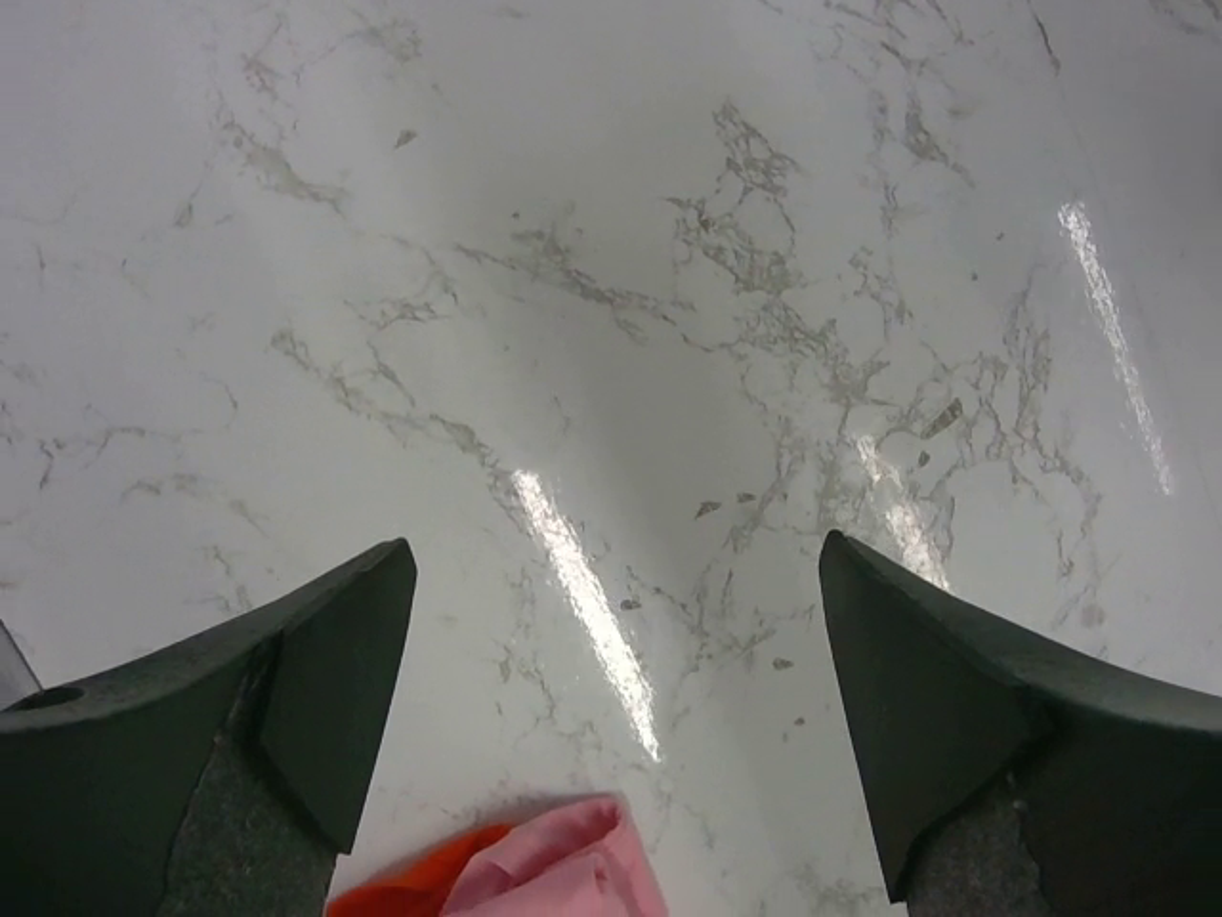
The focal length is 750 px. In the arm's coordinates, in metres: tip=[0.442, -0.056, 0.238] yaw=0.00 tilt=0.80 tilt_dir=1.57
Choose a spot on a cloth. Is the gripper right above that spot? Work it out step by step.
Cloth: pixel (417, 889)
Spot straight below the gripper: (620, 462)
Error right in the image ≈ -0.105 m
Error up in the image ≈ -0.218 m
Image right, in the arm's axes = (cos(yaw), sin(yaw)) = (cos(0.00), sin(0.00)) = (1.000, 0.000)
Image up, in the arm's axes = (-sin(yaw), cos(yaw)) = (0.000, 1.000)
Move = error right × image right + error up × image up = -0.105 × (1.000, 0.000) + (-0.218) × (0.000, 1.000) = (-0.105, -0.218) m
Goal = tip + move = (0.442, -0.056) + (-0.105, -0.218) = (0.337, -0.274) m
Length of the move = √((-0.105)² + (-0.218)²) = 0.242 m
Lined up (within 0.02 m)? 0.242 ≥ 0.02, so no
